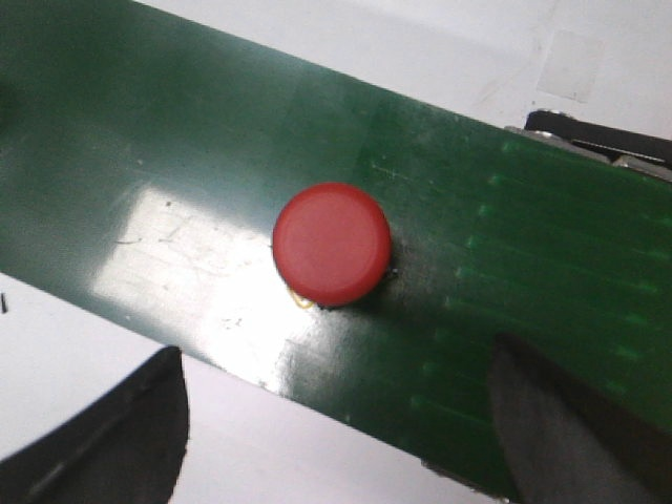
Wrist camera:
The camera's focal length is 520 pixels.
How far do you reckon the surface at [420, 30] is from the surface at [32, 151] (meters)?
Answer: 0.228 m
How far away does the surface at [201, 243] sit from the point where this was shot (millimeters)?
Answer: 240 mm
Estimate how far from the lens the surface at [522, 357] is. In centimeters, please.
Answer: 10.0 cm
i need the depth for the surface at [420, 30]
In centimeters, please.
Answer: 32.0 cm
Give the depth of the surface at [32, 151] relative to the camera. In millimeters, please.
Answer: 254 mm
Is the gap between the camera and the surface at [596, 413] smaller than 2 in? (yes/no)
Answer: no
